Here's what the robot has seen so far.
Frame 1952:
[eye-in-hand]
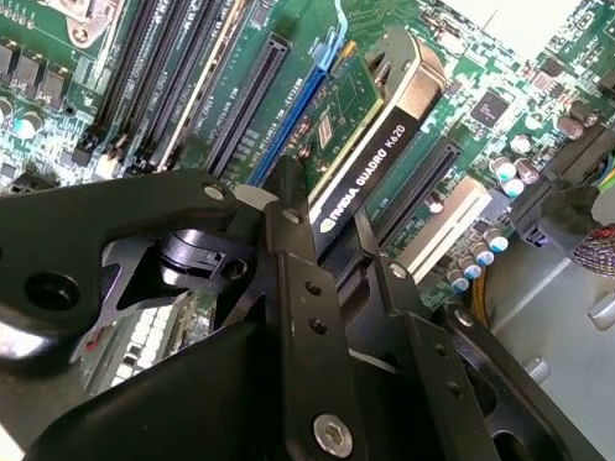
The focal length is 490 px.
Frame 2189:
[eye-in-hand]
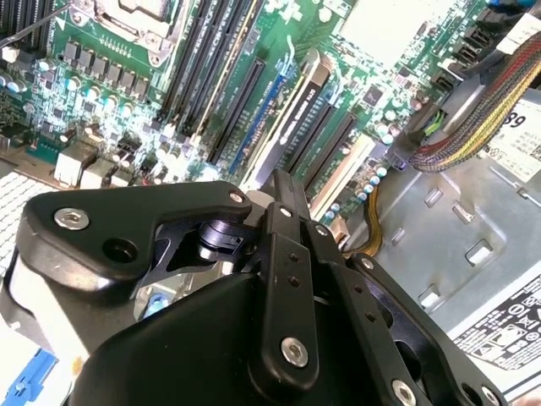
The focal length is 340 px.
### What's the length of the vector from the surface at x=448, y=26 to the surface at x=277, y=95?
126 mm.

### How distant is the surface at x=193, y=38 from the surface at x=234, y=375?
228 mm.

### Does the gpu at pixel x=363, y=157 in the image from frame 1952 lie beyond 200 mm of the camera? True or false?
False.

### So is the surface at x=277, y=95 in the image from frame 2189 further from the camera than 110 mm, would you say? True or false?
True.

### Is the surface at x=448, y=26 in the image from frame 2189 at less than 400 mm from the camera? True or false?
True.

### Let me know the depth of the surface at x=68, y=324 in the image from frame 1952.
62 mm.

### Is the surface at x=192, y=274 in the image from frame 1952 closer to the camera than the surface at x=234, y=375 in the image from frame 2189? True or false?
False.

